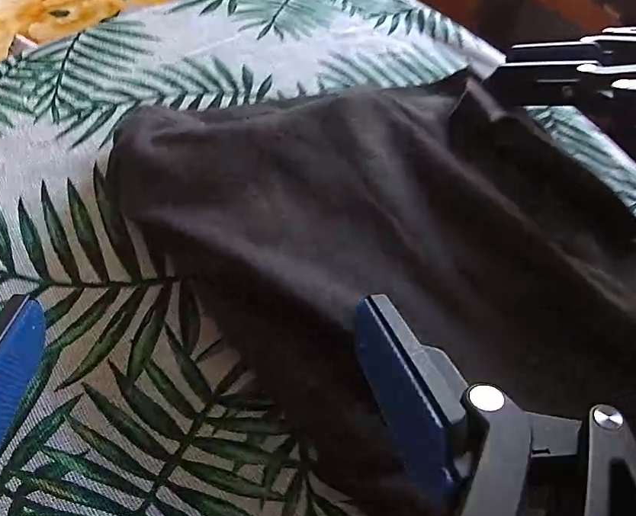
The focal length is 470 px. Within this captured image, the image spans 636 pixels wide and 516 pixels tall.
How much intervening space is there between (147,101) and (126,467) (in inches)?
6.37

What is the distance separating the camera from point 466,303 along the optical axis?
16.2 centimetres

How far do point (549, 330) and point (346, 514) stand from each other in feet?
0.31

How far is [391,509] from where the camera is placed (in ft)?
0.41

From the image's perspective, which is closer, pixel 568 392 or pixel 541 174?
pixel 568 392

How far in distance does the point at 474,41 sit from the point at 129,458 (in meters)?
0.32

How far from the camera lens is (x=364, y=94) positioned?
0.633 feet

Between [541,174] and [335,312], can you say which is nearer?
[335,312]

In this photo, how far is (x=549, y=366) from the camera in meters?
0.15

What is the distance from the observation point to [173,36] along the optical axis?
0.768 feet

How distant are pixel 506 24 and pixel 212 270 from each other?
146.4cm

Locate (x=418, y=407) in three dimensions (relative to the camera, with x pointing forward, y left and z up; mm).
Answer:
(85, -20, -28)

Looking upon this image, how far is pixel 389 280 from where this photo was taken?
0.515 ft

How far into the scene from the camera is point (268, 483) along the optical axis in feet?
0.42

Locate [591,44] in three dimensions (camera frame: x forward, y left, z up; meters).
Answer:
(0.192, -0.146, 0.096)

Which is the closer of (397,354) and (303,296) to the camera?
(397,354)

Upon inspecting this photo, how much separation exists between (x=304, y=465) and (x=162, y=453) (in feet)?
0.14

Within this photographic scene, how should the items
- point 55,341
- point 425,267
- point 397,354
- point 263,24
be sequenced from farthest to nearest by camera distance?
point 263,24
point 425,267
point 55,341
point 397,354

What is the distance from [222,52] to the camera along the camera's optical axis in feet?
0.77

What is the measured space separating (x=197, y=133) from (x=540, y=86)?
0.16 metres

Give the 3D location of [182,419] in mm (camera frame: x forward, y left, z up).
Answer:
(133, 38, -50)

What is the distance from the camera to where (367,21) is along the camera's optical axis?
0.28m

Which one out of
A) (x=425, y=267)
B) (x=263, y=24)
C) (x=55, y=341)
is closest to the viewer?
(x=55, y=341)
